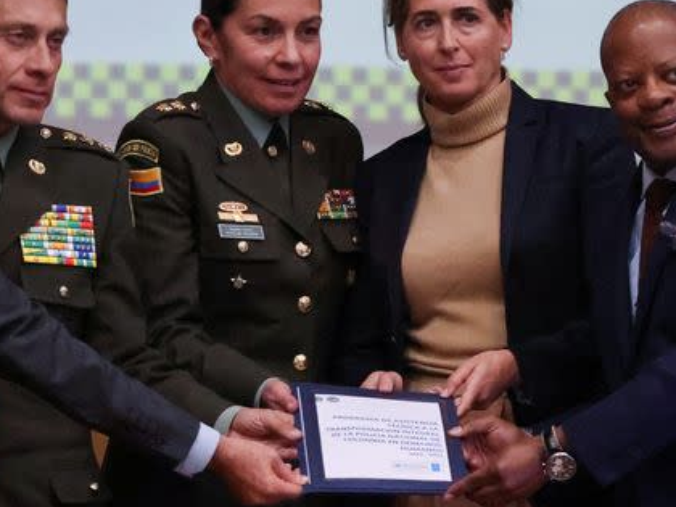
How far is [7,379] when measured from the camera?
15.4 feet

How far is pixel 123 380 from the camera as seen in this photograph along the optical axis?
4.83 metres

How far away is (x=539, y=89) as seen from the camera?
8.04 m

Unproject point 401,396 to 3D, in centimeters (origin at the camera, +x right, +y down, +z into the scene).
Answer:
(9, 21, 520)

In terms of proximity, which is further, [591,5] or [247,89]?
[591,5]

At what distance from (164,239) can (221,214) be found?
11cm

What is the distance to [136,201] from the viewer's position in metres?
5.49

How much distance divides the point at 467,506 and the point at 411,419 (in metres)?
0.28

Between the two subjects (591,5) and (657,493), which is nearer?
(657,493)

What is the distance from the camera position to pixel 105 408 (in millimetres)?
4749

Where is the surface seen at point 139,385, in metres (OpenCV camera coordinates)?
(-0.28, 0.18, 4.89)

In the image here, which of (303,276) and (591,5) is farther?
(591,5)

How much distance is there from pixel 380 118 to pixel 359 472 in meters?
3.01

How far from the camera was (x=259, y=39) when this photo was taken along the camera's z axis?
18.1 feet

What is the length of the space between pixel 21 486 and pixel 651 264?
927 millimetres

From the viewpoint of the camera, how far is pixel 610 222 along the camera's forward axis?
516 centimetres

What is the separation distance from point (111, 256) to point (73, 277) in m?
0.12

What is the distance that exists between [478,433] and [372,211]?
520 millimetres

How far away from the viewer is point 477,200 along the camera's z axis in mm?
5455

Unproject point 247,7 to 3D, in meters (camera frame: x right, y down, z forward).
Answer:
(-0.14, -0.38, 5.51)

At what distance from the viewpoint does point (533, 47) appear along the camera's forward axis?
8.05 metres
